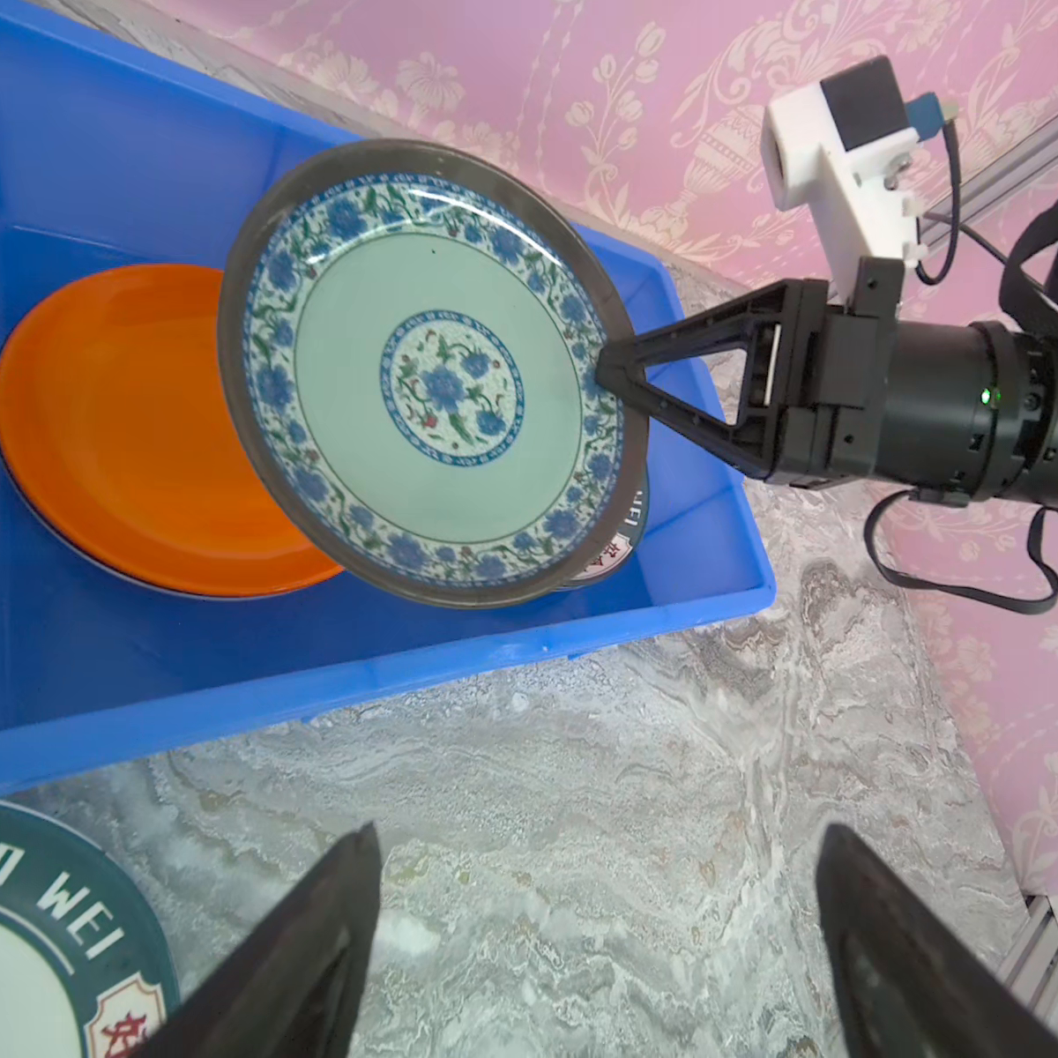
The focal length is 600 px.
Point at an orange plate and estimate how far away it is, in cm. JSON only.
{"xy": [126, 460], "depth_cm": 23.1}
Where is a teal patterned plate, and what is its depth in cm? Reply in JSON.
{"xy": [420, 310], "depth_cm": 21.2}
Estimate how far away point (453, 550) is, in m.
0.205
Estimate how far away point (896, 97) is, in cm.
21.4
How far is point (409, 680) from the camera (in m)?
0.204
